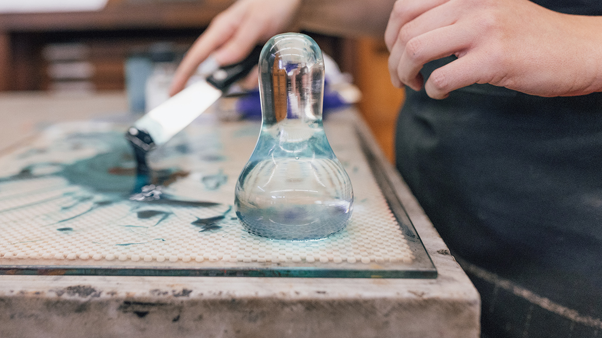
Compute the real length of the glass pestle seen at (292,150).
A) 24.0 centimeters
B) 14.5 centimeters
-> B
